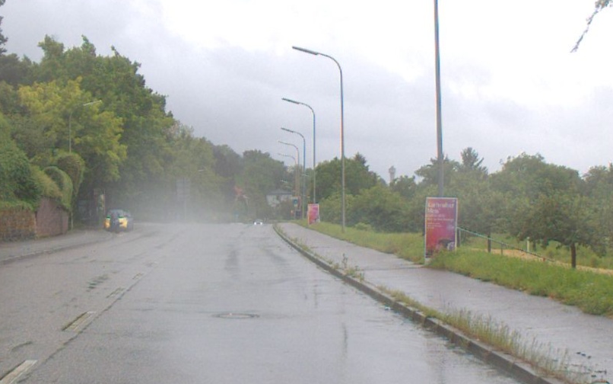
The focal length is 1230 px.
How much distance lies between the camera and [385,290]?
22.3 metres

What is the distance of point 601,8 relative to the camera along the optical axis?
79.3ft

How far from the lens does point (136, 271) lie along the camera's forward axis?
30.9 m

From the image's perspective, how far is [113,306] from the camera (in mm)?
19323

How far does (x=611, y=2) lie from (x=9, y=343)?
1491cm

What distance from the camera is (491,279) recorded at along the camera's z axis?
23954 mm

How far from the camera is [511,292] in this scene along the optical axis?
68.8ft

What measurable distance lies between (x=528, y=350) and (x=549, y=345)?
0.46 metres

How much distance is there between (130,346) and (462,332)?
404 centimetres

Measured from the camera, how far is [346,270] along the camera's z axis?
2838cm

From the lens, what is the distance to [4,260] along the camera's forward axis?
114ft

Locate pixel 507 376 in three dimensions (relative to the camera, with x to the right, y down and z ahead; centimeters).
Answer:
(185, 162, 1140)

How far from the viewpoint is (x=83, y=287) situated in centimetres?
2436

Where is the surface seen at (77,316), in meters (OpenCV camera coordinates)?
(-3.34, 1.73, 17.77)

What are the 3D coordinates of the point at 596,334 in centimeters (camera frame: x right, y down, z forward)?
(323, 151, 1385)
